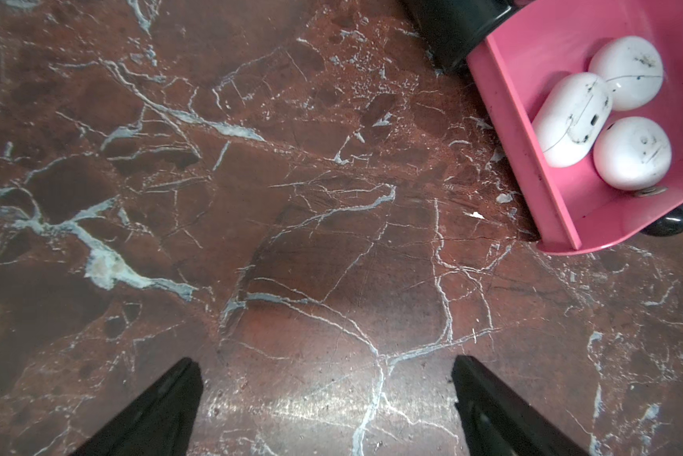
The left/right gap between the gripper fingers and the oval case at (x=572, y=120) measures 16.1 centimetres to the right.
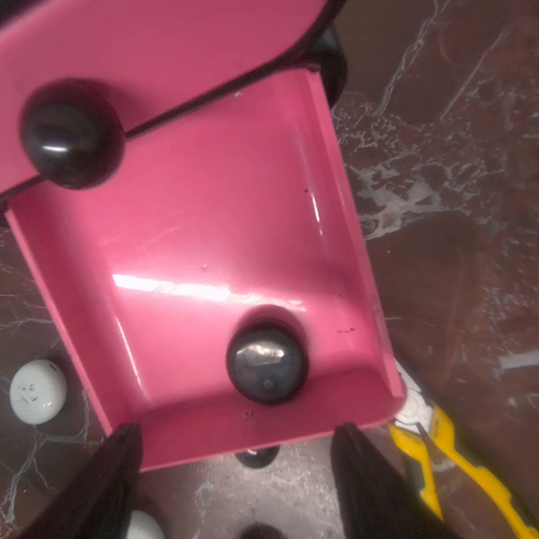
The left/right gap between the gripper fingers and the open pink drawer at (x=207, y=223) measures 1.7 centimetres to the left.
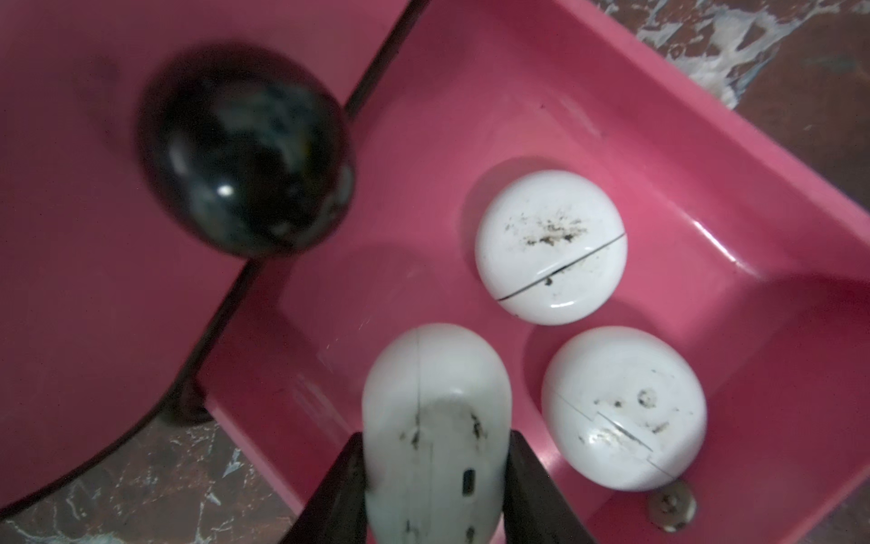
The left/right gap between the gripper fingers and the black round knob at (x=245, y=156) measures 2.5 centimetres to the left.
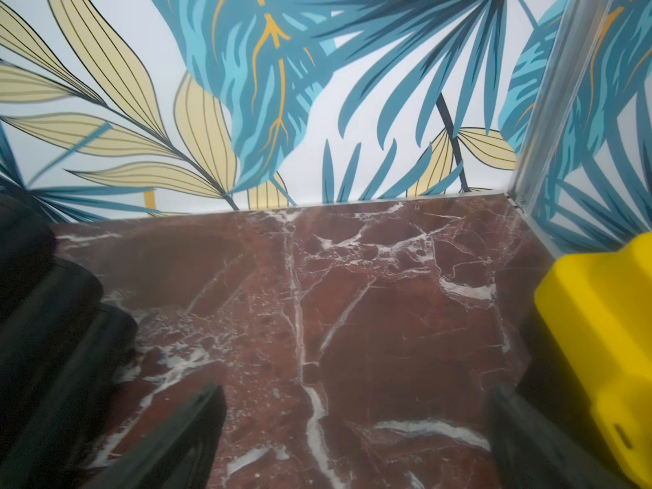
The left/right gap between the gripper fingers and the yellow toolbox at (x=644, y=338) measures 11.8 centimetres to the right.
